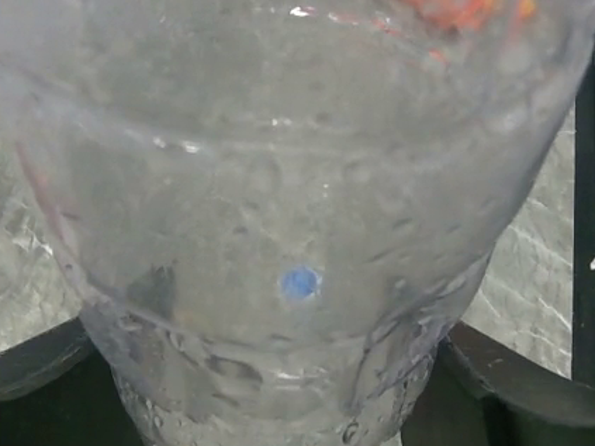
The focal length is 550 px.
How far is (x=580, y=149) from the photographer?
1.598 feet

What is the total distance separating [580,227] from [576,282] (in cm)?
5.2

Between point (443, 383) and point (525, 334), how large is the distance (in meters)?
0.34

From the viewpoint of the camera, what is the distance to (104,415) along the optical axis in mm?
101

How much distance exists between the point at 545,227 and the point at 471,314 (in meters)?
0.11

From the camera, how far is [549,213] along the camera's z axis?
0.45 m

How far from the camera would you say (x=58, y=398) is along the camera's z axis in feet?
0.27

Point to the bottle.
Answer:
(301, 284)

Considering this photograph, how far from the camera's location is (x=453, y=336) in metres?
0.10

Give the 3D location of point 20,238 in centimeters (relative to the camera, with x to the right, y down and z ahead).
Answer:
(-20.6, 1.2, 40.9)

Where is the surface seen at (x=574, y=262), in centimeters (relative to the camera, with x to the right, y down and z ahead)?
(22.0, 3.1, 43.2)

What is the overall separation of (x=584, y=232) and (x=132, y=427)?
0.43 metres

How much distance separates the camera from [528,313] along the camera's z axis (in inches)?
15.99

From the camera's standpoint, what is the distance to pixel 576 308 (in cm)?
41.2

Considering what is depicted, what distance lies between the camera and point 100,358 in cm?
9.9
